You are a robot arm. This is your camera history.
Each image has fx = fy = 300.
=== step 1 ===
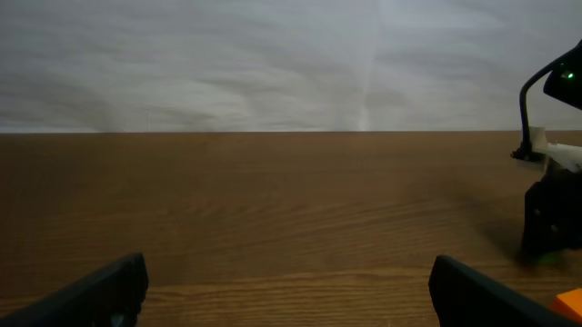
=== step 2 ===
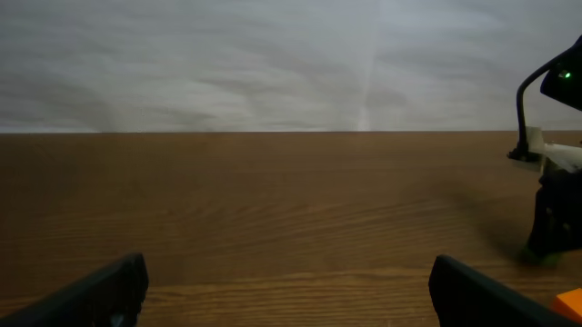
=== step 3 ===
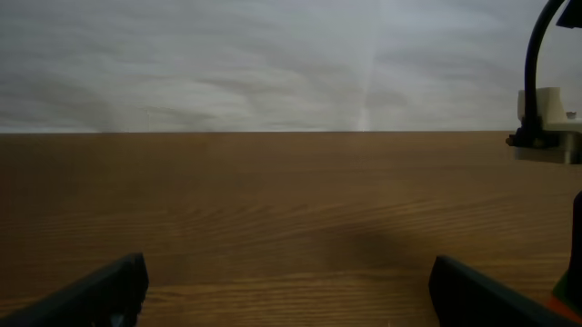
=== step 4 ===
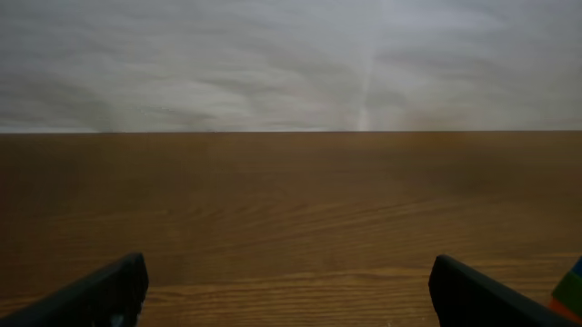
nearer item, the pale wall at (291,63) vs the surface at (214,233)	the surface at (214,233)
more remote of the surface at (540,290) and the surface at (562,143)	the surface at (562,143)
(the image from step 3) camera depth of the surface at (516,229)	39 centimeters
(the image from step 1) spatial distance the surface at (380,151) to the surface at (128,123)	52 centimeters
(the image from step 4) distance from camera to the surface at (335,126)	67 centimeters
